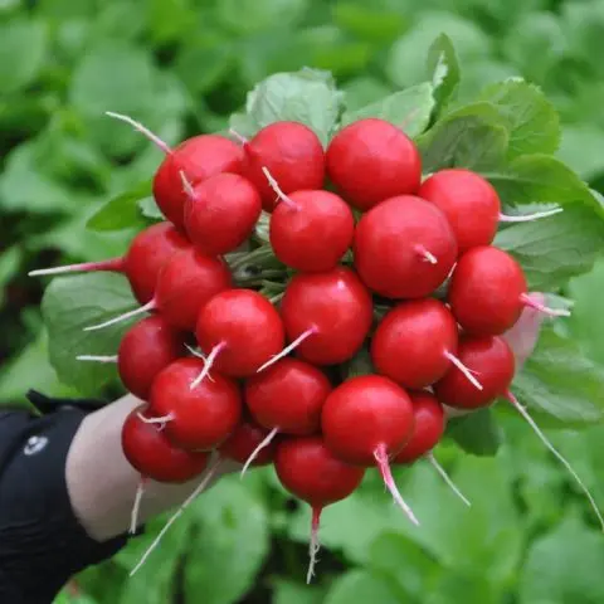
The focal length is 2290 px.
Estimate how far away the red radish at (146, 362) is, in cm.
73.2
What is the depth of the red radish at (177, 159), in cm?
73.1
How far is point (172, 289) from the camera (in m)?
0.712
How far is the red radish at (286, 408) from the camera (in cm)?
70.5
